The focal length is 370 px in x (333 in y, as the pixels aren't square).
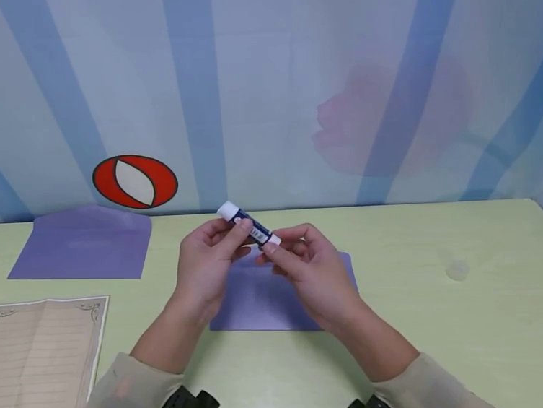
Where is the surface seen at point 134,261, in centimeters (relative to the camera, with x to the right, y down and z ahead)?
(-22.6, 10.6, 60.4)

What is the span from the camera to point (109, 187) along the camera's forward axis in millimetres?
615

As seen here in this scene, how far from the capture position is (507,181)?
2.312 ft

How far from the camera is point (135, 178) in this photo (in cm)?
60.8

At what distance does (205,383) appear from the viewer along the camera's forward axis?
480 millimetres

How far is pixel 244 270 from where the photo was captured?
0.602 m

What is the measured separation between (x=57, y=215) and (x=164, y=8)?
43.9 centimetres

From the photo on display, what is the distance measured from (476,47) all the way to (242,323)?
50.1 centimetres

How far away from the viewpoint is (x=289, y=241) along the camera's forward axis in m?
0.505

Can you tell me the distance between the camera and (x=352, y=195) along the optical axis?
2.290 feet

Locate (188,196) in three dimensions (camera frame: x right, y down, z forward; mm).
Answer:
(-148, -15, 655)

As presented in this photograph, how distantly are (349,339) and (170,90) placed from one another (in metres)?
0.401

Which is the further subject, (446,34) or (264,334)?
(264,334)

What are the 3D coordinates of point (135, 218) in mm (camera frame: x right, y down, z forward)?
(-242, 28, 643)

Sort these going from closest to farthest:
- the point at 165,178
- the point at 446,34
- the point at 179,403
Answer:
1. the point at 179,403
2. the point at 446,34
3. the point at 165,178

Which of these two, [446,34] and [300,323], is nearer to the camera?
[446,34]

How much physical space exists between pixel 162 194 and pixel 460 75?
0.493 metres

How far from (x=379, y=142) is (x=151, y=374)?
463 millimetres

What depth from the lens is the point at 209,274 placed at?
16.28 inches

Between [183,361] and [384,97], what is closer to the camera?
[183,361]

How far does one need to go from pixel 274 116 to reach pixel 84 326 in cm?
42.9

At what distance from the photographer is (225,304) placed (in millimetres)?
558

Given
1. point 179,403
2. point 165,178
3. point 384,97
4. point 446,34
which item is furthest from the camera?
point 165,178
